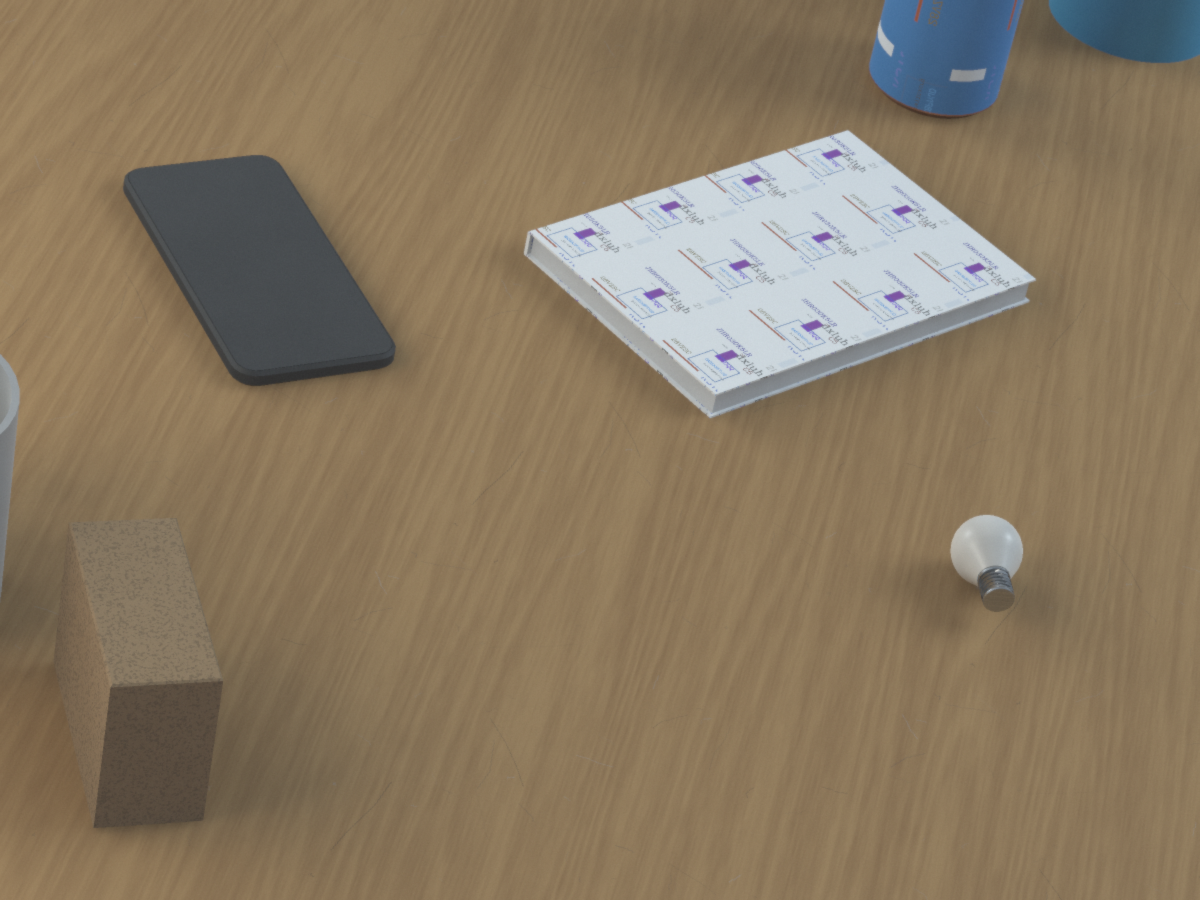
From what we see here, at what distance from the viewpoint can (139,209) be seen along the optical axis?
5.709 ft

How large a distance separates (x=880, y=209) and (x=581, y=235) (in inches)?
6.01

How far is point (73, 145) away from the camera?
1782 mm

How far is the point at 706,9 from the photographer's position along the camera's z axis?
1.971 meters

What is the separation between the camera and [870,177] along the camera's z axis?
1.848 meters

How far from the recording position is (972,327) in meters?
1.787

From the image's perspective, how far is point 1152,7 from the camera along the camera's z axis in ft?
6.503

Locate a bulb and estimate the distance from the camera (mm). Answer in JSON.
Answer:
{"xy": [988, 558], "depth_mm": 1616}

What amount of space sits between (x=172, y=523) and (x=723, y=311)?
0.359 m

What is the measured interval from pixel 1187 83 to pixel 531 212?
39.2 centimetres

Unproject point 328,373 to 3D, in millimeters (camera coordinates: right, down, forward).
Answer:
(-117, -33, 1674)

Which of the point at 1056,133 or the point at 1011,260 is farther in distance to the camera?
the point at 1056,133

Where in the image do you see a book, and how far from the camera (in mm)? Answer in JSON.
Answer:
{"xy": [778, 271], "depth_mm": 1773}

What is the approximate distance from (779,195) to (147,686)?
53.2cm

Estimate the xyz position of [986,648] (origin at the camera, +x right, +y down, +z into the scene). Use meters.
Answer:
(0.160, 0.082, 1.606)

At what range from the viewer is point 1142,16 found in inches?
78.18

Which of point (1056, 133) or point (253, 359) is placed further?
point (1056, 133)

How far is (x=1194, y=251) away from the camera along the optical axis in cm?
186.9
